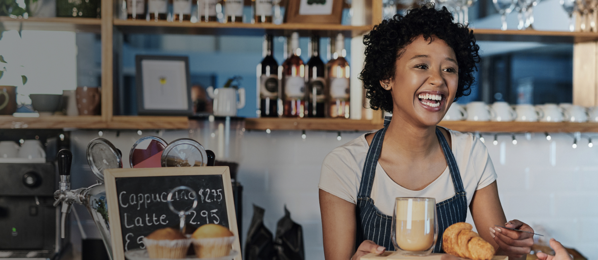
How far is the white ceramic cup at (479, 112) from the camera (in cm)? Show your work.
Endpoints: (466, 110), (489, 110)
Physical span: about 10.3 cm
Span in the image = 489 - 466 = 23 px
Focal length: about 450 px
Depth = focal length * physical span / span in the image = 450 * 10.3 / 23 = 201.5 cm
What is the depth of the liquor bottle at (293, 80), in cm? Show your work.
Endpoints: (294, 32), (294, 117)
Physical span: about 36.9 cm
Span in the image = 117 - 32 = 85 px
Depth = focal length * physical span / span in the image = 450 * 36.9 / 85 = 195.4 cm
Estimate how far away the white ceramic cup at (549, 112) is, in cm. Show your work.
Endpoints: (536, 109), (561, 109)
Physical span: about 11.6 cm
Span in the image = 561 - 536 = 25 px
Depth = focal length * physical span / span in the image = 450 * 11.6 / 25 = 208.8 cm
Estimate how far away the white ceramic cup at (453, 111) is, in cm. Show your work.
Endpoints: (443, 117), (466, 117)
Physical span: about 10.3 cm
Span in the image = 466 - 443 = 23 px
Depth = focal length * physical span / span in the image = 450 * 10.3 / 23 = 201.5 cm
